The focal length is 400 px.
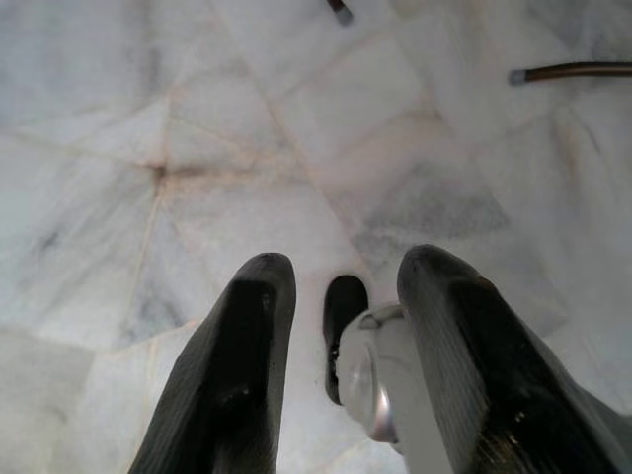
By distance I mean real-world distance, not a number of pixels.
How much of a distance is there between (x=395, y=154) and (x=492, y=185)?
0.179 m

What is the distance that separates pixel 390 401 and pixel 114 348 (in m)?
0.566

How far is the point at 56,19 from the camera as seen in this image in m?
0.785

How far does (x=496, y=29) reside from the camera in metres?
0.806

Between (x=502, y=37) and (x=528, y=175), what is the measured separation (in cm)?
30.9

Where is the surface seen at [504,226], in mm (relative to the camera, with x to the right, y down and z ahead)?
(324, -11, 687)

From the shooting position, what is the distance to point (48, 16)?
0.791 metres

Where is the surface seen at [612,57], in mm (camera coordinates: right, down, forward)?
(617, -365, 826)

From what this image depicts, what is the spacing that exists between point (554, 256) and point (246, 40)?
2.201 ft

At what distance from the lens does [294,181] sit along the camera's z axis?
0.696 metres

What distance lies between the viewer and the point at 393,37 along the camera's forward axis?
2.444ft

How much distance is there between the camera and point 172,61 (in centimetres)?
73.3

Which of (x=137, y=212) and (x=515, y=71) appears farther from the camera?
(x=515, y=71)

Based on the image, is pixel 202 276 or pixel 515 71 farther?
pixel 515 71

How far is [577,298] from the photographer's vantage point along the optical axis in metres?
0.675

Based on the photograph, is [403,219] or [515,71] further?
[515,71]

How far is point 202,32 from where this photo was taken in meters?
0.740

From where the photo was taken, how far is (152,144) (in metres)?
0.709

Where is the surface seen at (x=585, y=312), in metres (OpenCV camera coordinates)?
(0.457, 0.135, 0.672)

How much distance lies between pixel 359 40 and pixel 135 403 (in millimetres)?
741

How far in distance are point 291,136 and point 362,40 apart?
228mm
